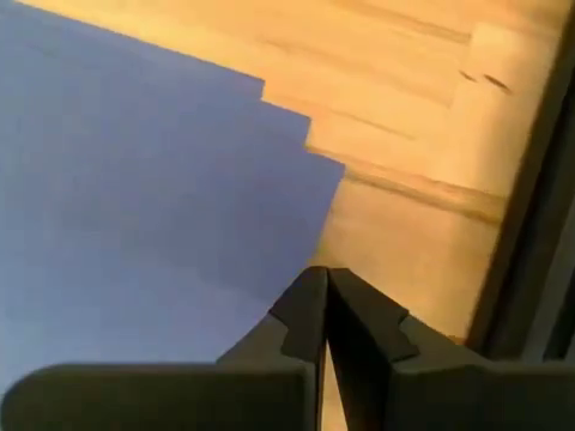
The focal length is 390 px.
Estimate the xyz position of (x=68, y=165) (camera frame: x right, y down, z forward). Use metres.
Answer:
(-0.054, -0.012, 0.097)

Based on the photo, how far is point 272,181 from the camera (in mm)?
101

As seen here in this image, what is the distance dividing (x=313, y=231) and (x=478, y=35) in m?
0.067

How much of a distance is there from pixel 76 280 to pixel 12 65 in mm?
54

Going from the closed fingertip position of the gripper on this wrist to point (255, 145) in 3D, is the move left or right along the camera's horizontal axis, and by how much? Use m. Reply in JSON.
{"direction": "left", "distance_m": 0.020}

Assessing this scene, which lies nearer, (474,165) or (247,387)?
(247,387)

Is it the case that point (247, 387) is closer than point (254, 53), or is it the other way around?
point (247, 387)

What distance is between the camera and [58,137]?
0.312 ft

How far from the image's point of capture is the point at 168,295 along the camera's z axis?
0.103m

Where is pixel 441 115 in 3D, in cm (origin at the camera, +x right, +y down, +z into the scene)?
(4.1, -2.7, 10.3)

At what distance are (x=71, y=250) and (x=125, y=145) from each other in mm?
31

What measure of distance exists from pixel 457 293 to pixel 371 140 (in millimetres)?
51

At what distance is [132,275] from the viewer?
0.334ft

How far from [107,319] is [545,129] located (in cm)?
12.9

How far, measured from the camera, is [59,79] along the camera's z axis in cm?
9.3

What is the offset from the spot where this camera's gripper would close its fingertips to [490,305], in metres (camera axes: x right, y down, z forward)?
(0.046, 0.007, 0.001)

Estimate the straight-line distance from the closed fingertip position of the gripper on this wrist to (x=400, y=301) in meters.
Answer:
0.020

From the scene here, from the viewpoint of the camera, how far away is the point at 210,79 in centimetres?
9.6

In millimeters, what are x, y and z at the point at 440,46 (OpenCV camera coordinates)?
(39, -44, 99)

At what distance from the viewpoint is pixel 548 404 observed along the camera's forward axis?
35mm

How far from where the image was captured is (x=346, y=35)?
97 mm

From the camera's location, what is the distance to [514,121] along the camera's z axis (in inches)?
4.12

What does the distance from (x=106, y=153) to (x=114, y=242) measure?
0.074 feet
